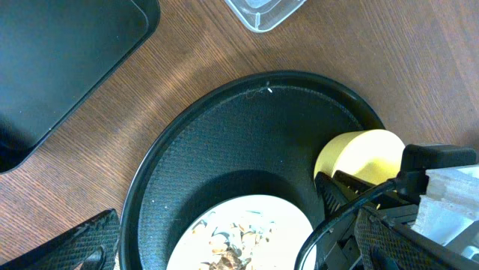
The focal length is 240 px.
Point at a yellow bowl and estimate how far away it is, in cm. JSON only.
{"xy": [363, 153], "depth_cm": 29.4}
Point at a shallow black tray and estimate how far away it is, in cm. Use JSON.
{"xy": [238, 147], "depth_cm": 27.6}
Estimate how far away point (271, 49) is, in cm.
27.2
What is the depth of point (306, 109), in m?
0.296
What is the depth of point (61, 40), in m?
0.206
